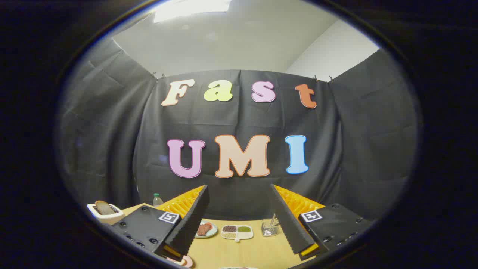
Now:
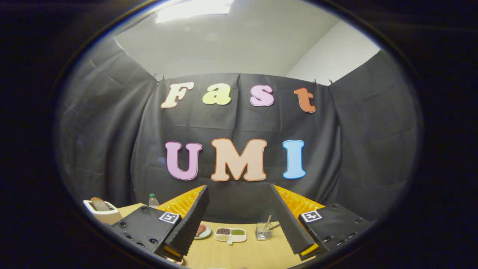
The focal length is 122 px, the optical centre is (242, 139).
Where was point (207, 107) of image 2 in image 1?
[209, 103]
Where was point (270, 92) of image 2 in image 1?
[271, 88]
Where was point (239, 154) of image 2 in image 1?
[243, 150]
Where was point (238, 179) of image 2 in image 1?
[242, 176]
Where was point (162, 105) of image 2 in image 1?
[162, 103]
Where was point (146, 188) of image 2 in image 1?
[150, 188]
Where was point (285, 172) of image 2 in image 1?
[288, 167]
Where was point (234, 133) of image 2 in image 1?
[237, 129]
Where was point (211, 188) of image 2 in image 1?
[214, 185]
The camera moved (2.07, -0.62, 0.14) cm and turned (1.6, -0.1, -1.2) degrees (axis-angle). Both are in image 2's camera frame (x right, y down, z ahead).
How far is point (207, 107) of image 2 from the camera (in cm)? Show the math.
In image 1: (209, 103)
Lens distortion: too large to triangulate
Depth by eye ~ 80.7 cm
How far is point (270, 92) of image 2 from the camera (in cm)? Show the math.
In image 1: (271, 88)
Lens distortion: too large to triangulate
Depth by eye ~ 85.0 cm
